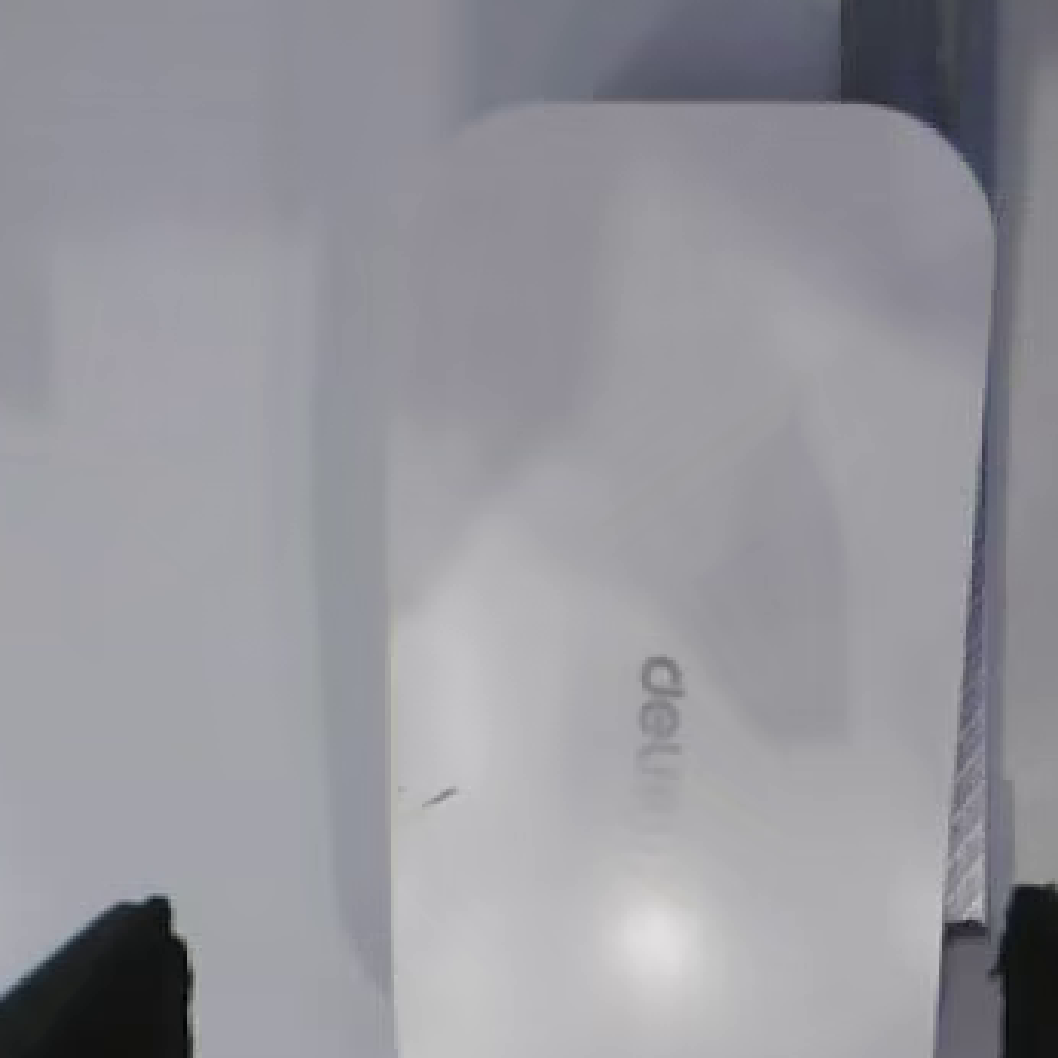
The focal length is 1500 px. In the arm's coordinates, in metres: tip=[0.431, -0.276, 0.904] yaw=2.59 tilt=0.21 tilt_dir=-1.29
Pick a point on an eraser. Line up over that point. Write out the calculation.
Eraser: at (671, 674)
Where the gripper would land: (638, 805)
Offset right in the picture ~ 0.003 m
Offset up in the picture ~ 0.015 m
Picture right, in the arm's axes = (cos(yaw), sin(yaw)) = (cos(2.59), sin(2.59)) = (-0.852, 0.524)
Picture up, in the arm's axes = (-sin(yaw), cos(yaw)) = (-0.524, -0.852)
Move = offset right * picture right + offset up * picture up = 0.003 * (-0.852, 0.524) + 0.015 * (-0.524, -0.852) = (-0.010, -0.011) m
Goal = tip + move = (0.431, -0.276) + (-0.010, -0.011) = (0.421, -0.287) m
Length of the move = sqrt((-0.010)**2 + (-0.011)**2) = 0.015 m
Lined up to begin with (within 0.02 m)? 0.015 < 0.02, so yes
